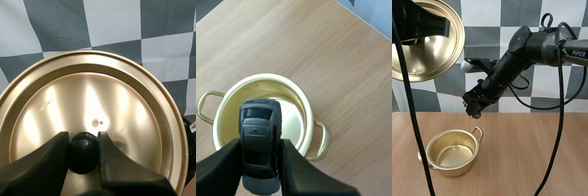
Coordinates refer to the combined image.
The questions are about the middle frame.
[request] I'd like the distance from the camera to the pot at 292,119.
[reply] approximately 318 mm
[request] Verify: the dark grey toy car at 259,141 has smaller depth from the camera than the spot at 231,59. Yes or no?
[reply] yes
[request] Estimate the distance between the camera and the spot at 320,15.
[reply] approximately 374 mm
[request] Which object, the spot at 262,148 or the spot at 307,112, has more distance to the camera?
[reply] the spot at 307,112
[request] Is the spot at 290,12 set back farther from the camera than the spot at 259,177? Yes or no?
[reply] yes
